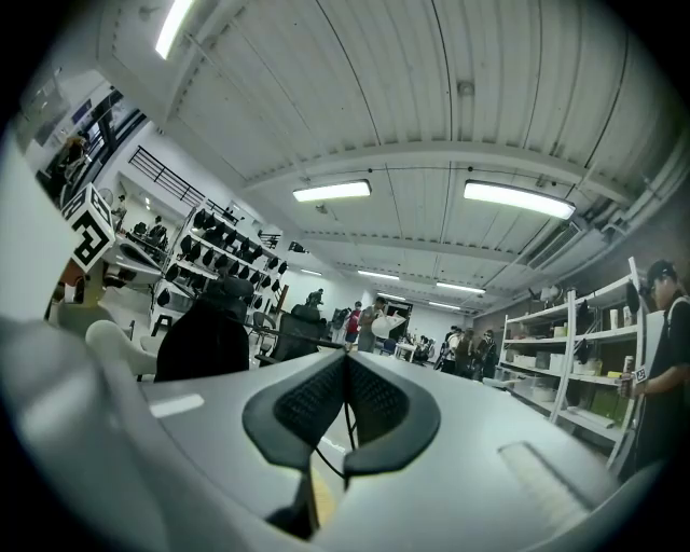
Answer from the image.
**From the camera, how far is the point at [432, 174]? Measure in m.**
approx. 1.580 meters

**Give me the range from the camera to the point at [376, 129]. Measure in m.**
approx. 1.309 meters

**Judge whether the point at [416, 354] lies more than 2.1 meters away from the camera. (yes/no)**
yes

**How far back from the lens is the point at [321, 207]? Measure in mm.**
approx. 2321 millimeters

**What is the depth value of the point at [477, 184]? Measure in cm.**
approx. 112.2 centimeters

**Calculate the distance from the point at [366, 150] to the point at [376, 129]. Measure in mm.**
approx. 251 millimeters

